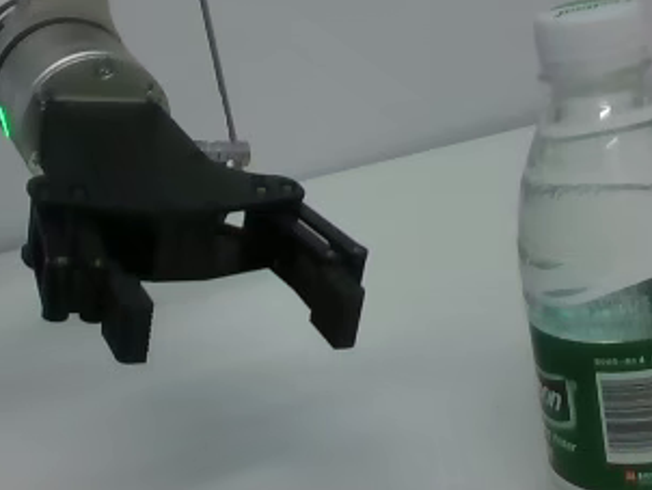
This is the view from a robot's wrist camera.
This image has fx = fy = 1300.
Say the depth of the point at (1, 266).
approximately 85.6 centimeters
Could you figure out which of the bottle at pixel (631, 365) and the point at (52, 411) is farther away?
the point at (52, 411)
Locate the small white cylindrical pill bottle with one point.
not found
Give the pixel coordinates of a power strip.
not in frame
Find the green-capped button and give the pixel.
not in the image
